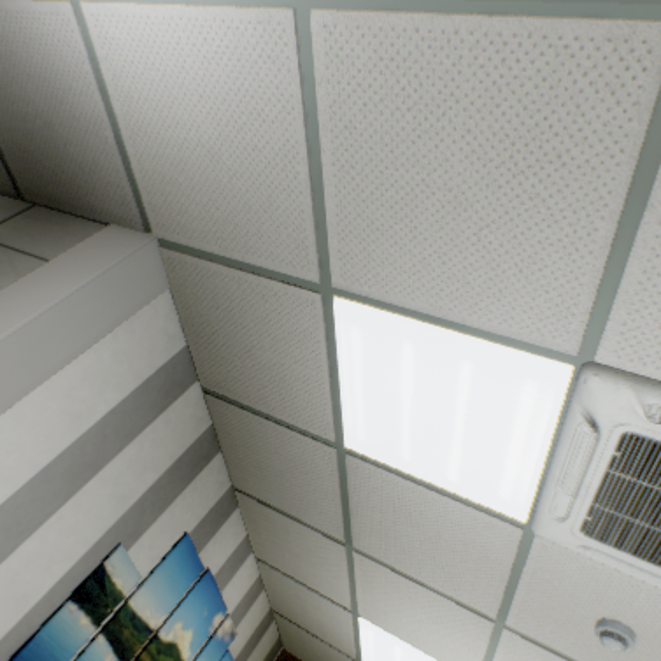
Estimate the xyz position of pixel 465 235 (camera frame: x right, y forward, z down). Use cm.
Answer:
(43, 184, -29)

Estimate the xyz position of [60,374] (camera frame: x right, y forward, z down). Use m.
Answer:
(-1.22, 2.49, 0.21)

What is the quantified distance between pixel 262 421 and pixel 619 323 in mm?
2030

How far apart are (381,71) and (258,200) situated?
2.40 ft

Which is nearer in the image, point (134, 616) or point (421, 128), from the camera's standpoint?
point (421, 128)

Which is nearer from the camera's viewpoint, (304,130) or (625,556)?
(304,130)

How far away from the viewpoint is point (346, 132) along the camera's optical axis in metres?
1.86

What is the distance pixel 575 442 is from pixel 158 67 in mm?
2031

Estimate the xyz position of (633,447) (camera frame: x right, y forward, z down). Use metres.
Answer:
(1.02, 1.88, 0.40)

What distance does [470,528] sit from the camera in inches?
107

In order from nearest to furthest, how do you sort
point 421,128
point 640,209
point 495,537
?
1. point 640,209
2. point 421,128
3. point 495,537

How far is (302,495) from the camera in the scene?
3475 mm

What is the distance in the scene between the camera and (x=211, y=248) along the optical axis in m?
2.55

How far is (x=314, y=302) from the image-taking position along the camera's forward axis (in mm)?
2395

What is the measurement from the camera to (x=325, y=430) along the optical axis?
2.91m

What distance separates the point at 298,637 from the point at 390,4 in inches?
212

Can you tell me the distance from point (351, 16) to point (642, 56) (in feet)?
2.49

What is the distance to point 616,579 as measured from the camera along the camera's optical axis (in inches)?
93.4

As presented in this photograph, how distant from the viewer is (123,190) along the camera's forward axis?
265 cm

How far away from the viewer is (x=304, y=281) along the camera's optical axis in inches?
93.6

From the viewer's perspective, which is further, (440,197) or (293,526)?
(293,526)

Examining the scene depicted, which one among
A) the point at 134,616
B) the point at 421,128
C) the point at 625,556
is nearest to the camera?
the point at 421,128

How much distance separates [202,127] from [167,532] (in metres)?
2.50
